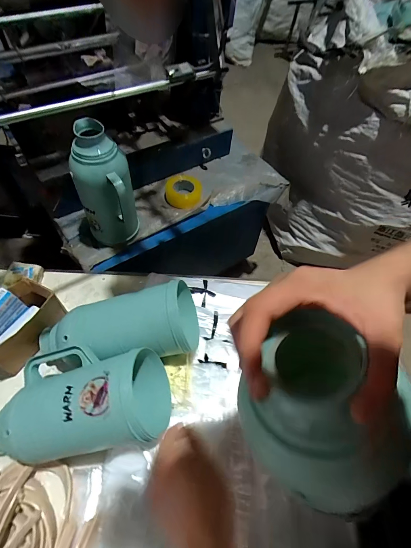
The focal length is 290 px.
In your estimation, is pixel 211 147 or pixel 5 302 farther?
pixel 211 147

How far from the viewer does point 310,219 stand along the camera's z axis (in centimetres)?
148.5

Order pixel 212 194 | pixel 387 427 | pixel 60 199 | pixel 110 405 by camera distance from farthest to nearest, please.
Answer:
pixel 212 194 > pixel 60 199 > pixel 110 405 > pixel 387 427

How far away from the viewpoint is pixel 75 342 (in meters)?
0.609

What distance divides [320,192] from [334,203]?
4.88 inches

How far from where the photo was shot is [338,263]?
151.2cm

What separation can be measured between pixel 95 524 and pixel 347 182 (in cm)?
134.9

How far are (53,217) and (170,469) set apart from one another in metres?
0.961

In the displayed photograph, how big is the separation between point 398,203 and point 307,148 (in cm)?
45.0

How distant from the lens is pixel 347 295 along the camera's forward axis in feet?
0.659

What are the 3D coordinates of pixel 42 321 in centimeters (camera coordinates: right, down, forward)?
(-38.6, 11.1, 69.0)

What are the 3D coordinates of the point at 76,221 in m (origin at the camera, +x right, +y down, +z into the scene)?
(-0.431, -0.174, 0.973)

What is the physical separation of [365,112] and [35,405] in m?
1.353

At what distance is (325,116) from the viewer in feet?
3.714

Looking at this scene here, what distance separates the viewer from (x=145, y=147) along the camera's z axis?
1.027 meters

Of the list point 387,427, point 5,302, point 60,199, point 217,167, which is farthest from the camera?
point 217,167

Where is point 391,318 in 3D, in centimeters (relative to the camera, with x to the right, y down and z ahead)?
(12.2, 3.0, 19.2)

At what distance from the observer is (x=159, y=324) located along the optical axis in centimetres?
61.0

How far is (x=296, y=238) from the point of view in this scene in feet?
5.288

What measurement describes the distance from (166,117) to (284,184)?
531 millimetres

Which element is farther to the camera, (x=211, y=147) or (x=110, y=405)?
(x=211, y=147)

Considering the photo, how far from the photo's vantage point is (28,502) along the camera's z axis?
0.534 m

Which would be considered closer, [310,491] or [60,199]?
[310,491]
